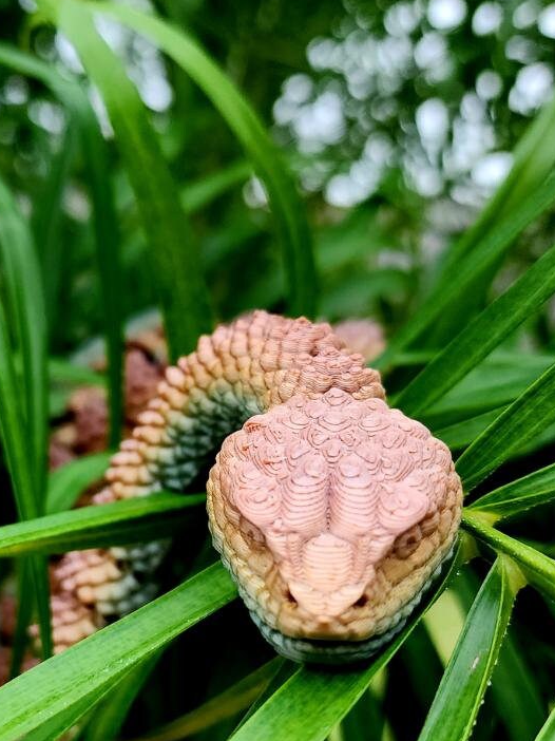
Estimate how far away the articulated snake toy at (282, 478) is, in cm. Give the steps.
Opposite edges: (92, 499), (464, 499)
Actual span ≈ 5.9 cm
Span in pixels = 464 - 92 = 372 px
Focal length ≈ 850 px
Distance = focal length × actual span / span in pixels = 850 × 5.9 / 372 = 13.5 cm
